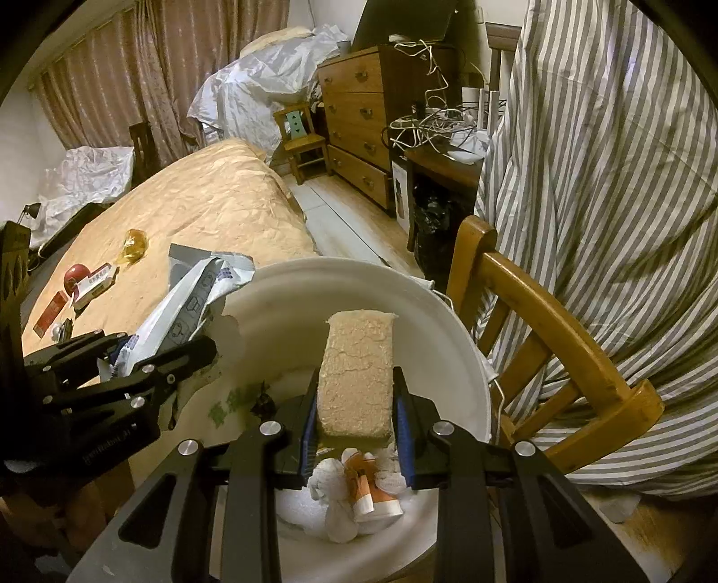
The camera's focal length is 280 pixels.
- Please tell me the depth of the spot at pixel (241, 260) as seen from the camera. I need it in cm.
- 15.8 cm.
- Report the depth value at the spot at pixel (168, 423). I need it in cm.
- 10.6 cm.
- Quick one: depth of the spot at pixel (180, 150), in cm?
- 180.0 cm.
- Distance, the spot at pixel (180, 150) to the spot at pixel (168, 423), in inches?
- 106.3 in.
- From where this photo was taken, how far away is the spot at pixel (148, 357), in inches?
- 4.3 in.
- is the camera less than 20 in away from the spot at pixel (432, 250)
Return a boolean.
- False
